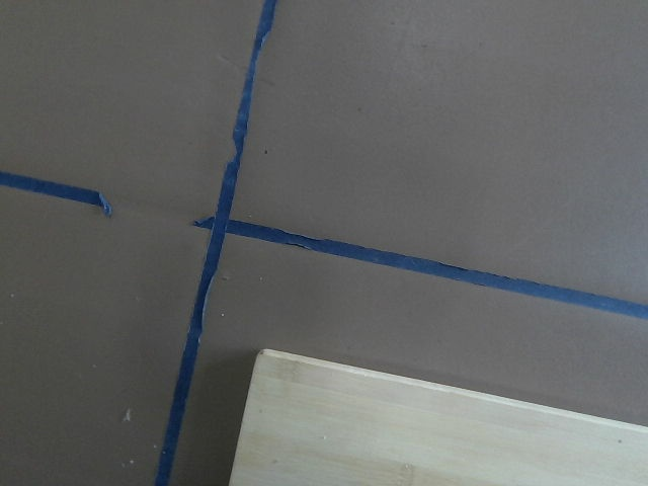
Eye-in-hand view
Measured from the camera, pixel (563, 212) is 337mm away.
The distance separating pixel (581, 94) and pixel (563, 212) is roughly 87mm.
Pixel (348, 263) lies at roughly 337mm from the camera.
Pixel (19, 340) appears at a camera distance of 337mm.
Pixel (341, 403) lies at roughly 319mm from the camera.
